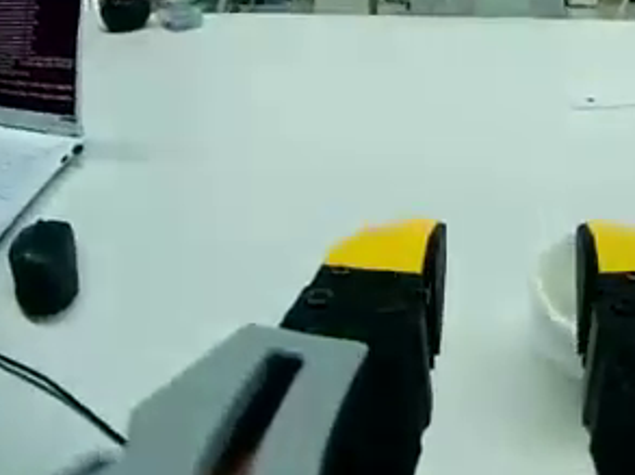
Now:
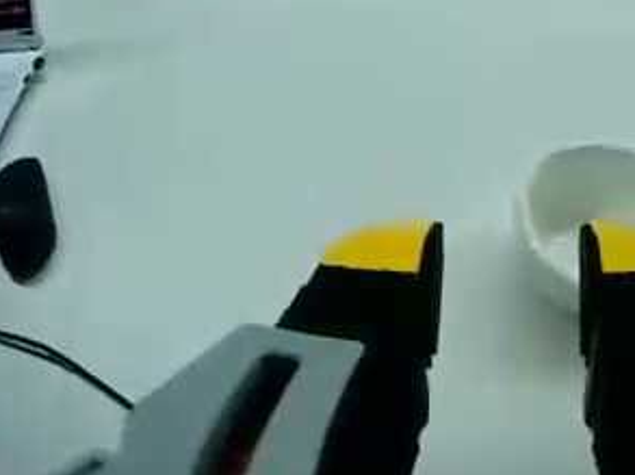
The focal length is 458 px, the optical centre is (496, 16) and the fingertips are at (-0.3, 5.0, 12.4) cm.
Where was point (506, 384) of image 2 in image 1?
[512, 445]
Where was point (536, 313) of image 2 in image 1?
[543, 379]
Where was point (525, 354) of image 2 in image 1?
[534, 418]
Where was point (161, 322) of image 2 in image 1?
[166, 368]
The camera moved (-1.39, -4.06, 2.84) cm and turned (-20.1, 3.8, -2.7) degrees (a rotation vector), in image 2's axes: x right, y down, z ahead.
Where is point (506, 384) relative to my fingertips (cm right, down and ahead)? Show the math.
Match in image 1: (512, 445)
Lens distortion: too large to triangulate
Depth ~ 18.1 cm
Right of the camera ~ 0.5 cm
Down from the camera ~ 19.1 cm
Offset = (right, down, depth) - fingertips = (0.5, 19.1, 18.1) - (-0.3, 5.0, 12.4) = (0.8, 14.1, 5.7) cm
Would closing now pinch that exact spot? no
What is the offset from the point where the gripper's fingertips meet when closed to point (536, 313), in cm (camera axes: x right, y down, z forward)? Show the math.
Match in image 1: (543, 379)
Lens distortion: too large to triangulate
Depth ~ 22.1 cm
Right of the camera ~ 2.3 cm
Down from the camera ~ 16.9 cm
Offset = (right, down, depth) - fingertips = (2.3, 16.9, 22.1) - (-0.3, 5.0, 12.4) = (2.6, 11.9, 9.7) cm
Would closing now pinch that exact spot? no
